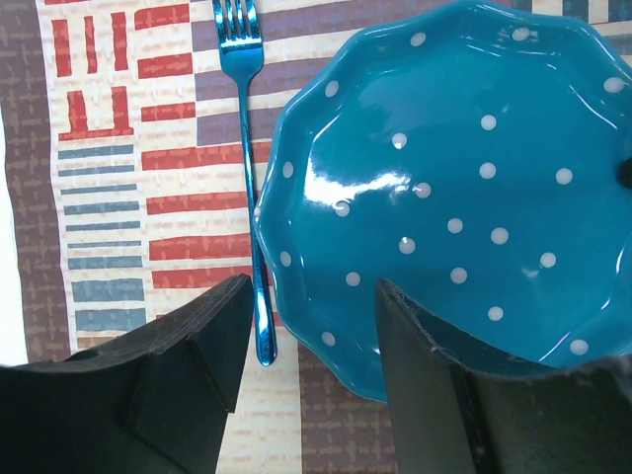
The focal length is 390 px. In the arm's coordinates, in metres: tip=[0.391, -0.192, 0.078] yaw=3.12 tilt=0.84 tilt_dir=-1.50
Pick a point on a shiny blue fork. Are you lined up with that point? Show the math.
Shiny blue fork: pixel (240, 35)
Going straight down, the gripper lands at: (323, 266)
Gap right in the picture ≈ -0.045 m
Gap up in the picture ≈ 0.121 m
Picture right, in the arm's axes = (cos(yaw), sin(yaw)) = (cos(3.12), sin(3.12)) = (-1.000, 0.022)
Picture up, in the arm's axes = (-sin(yaw), cos(yaw)) = (-0.022, -1.000)
Move = gap right · picture right + gap up · picture up = -0.045 · (-1.000, 0.022) + 0.121 · (-0.022, -1.000) = (0.042, -0.122) m
Target = tip + move = (0.391, -0.192) + (0.042, -0.122) = (0.433, -0.314) m
Distance to move = √(0.042² + (-0.122)²) = 0.129 m
Lined up (within 0.02 m)? 0.129 ≥ 0.02, so no
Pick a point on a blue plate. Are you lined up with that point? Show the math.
Blue plate: pixel (446, 162)
Going straight down, the gripper lands at: (323, 266)
Gap right in the picture ≈ 0.061 m
Gap up in the picture ≈ 0.053 m
Picture right, in the arm's axes = (cos(yaw), sin(yaw)) = (cos(3.12), sin(3.12)) = (-1.000, 0.022)
Picture up, in the arm's axes = (-sin(yaw), cos(yaw)) = (-0.022, -1.000)
Move = gap right · picture right + gap up · picture up = 0.061 · (-1.000, 0.022) + 0.053 · (-0.022, -1.000) = (-0.062, -0.052) m
Target = tip + move = (0.391, -0.192) + (-0.062, -0.052) = (0.329, -0.244) m
Distance to move = √((-0.062)² + (-0.052)²) = 0.081 m
Lined up (within 0.02 m)? 0.081 ≥ 0.02, so no
